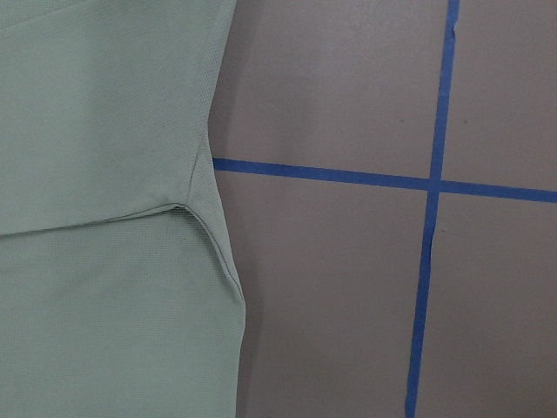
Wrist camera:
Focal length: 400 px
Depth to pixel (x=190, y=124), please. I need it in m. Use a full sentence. Pixel (x=190, y=124) has a depth from the camera of 0.325 m.
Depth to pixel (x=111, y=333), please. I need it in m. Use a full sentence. Pixel (x=111, y=333) has a depth from the camera of 0.332 m.
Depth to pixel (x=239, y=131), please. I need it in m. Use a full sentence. Pixel (x=239, y=131) has a depth from the camera of 0.336 m.
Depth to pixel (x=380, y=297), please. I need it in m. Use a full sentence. Pixel (x=380, y=297) has a depth from the camera of 0.344 m.
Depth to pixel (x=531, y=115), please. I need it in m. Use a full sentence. Pixel (x=531, y=115) has a depth from the camera of 0.347 m.
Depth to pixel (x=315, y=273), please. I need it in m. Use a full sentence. Pixel (x=315, y=273) has a depth from the camera of 0.342 m.
